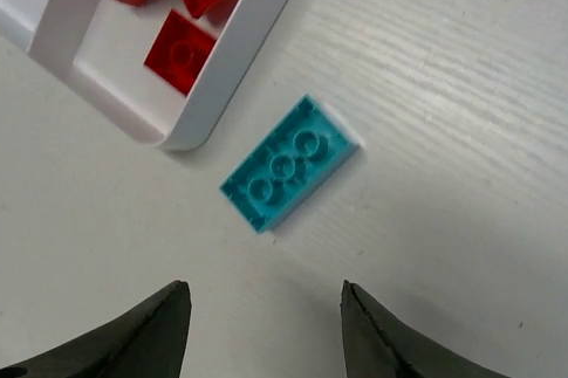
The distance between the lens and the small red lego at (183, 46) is 22.6 cm.
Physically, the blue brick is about 6.3 cm in length.
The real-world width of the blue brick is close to 3.4 cm.
